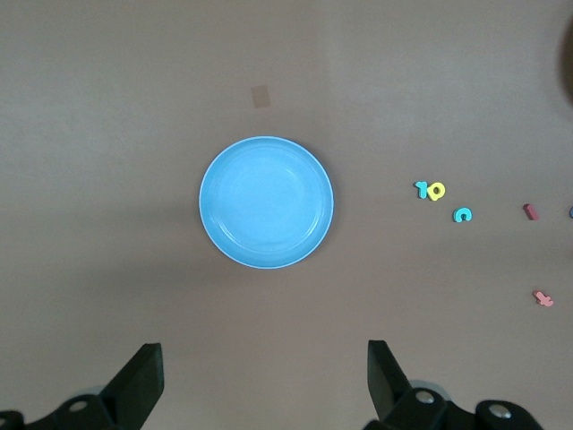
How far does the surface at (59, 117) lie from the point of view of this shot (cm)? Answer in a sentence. Relative to the camera, the surface at (59, 117) sits at a depth of 51.0 centimetres.
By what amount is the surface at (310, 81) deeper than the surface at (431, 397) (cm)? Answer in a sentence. The distance from the camera to the surface at (310, 81) exceeds that to the surface at (431, 397) by 39.7 centimetres.
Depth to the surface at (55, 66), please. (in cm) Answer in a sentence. The distance from the camera to the surface at (55, 66) is 49.6 centimetres.
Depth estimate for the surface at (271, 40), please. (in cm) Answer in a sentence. In this image, the depth of the surface at (271, 40) is roughly 48.8 centimetres.
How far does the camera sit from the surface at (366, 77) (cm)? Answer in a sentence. From the lens, the surface at (366, 77) is about 49.7 centimetres away.
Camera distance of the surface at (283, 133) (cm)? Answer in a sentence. The surface at (283, 133) is at a depth of 51.4 centimetres.
